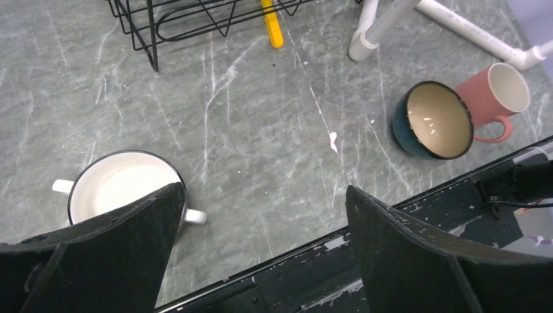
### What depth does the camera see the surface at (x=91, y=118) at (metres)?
0.335 m

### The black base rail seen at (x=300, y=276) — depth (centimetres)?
35.7 cm

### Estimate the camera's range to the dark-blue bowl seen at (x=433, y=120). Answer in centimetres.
45.4 cm

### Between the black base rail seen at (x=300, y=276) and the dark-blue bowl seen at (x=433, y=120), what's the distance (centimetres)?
32.4 cm

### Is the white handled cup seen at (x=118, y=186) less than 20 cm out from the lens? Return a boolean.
false

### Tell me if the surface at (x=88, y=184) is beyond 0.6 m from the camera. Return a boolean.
false

